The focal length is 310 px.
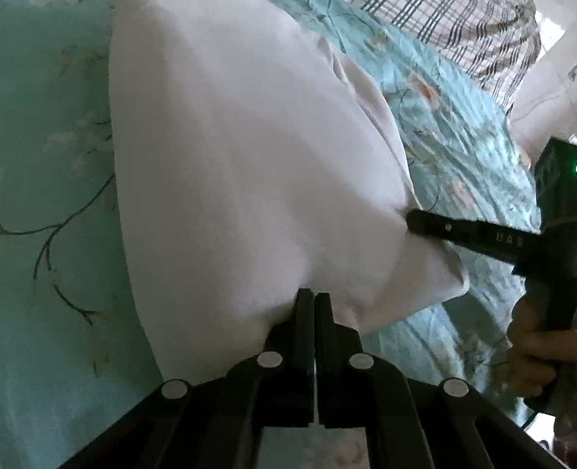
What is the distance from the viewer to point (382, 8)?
0.459 m

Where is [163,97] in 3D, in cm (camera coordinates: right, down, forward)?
(-5.4, -5.8, 11.4)

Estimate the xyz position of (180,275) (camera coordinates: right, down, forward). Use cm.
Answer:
(-4.0, 1.5, 10.8)

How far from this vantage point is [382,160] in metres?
0.227

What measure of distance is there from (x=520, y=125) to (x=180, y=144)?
1.722 meters

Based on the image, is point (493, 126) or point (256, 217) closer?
point (256, 217)

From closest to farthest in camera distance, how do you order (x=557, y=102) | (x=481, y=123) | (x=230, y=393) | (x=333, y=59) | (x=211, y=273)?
(x=230, y=393), (x=211, y=273), (x=333, y=59), (x=481, y=123), (x=557, y=102)

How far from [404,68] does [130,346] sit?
554 mm

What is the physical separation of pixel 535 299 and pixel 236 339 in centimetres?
19.8

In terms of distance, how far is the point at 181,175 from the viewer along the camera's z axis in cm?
11.3

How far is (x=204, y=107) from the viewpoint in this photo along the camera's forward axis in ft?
0.413

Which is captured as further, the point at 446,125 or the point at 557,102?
the point at 557,102

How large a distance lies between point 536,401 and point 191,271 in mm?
256

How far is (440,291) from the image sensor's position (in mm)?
200

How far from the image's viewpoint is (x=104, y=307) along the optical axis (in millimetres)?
114

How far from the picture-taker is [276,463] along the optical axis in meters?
0.112

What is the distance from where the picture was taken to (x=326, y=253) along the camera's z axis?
158 mm

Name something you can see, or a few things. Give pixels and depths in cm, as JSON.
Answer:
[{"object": "white garment", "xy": [241, 147], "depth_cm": 13.7}]
